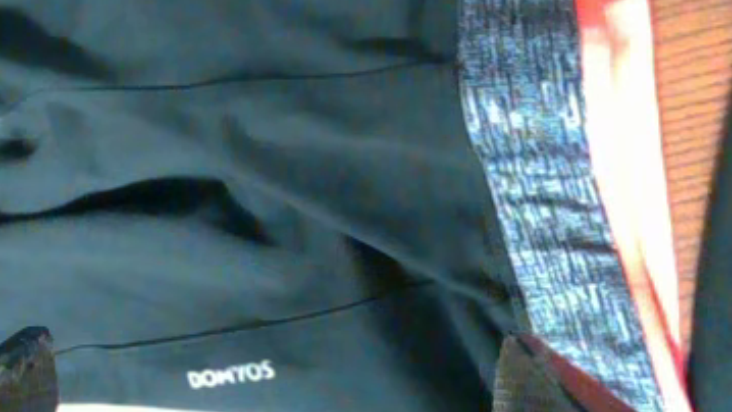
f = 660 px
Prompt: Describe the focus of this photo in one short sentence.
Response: The photo is blurry and lacks fine detail.

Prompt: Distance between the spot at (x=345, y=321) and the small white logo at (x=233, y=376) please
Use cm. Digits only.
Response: 5.5

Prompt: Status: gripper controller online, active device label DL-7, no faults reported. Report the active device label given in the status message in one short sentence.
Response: The active device label is DL-7.

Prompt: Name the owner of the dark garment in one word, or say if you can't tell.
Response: Unknown

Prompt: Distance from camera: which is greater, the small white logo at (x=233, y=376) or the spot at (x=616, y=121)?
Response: small white logo at (x=233, y=376)

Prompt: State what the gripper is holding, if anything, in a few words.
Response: Nothing that can be clearly seen

